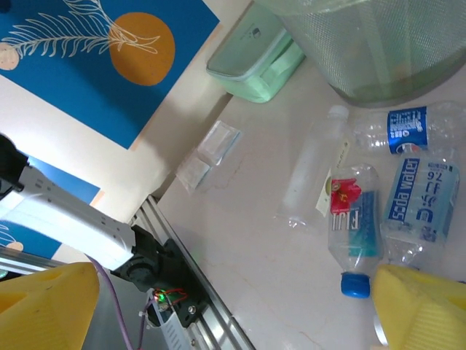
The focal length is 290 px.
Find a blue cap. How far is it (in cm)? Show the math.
Pixel: (354, 284)
Edges: (355, 273), (355, 297)
Size in the image = 297 - 273 = 24 px
Physical size ≈ 2.6 cm
Distance from the camera = focal length · physical size / size in the image = 290 · 2.6 / 24 = 31.4 cm
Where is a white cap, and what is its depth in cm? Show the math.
Pixel: (338, 111)
Edges: (329, 111), (349, 112)
Size in the image = √((349 - 329)² + (112 - 111)²) = 20 px
Physical size ≈ 3.0 cm
Distance from the camera = focal length · physical size / size in the image = 290 · 3.0 / 20 = 43.5 cm
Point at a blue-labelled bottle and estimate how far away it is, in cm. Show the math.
Pixel: (354, 240)
Edges: (351, 167), (358, 297)
Size in the image = √((358 - 351)² + (297 - 167)²) = 130 px
Physical size ≈ 16.1 cm
Distance from the camera = focal length · physical size / size in the image = 290 · 16.1 / 130 = 35.9 cm
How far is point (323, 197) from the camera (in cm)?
39.4
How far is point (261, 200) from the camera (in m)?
0.53
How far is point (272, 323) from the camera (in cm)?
40.0
